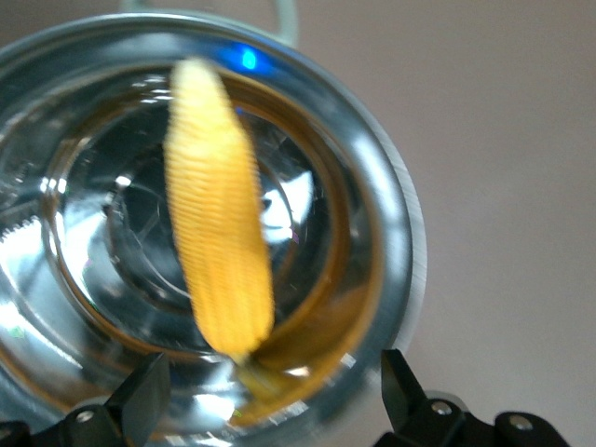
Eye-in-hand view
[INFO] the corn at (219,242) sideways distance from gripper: left: 0.042 m
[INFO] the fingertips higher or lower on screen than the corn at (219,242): lower
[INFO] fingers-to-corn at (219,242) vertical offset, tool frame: up: 0.039 m
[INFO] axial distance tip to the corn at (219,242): 0.082 m
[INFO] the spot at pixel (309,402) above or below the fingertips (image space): below
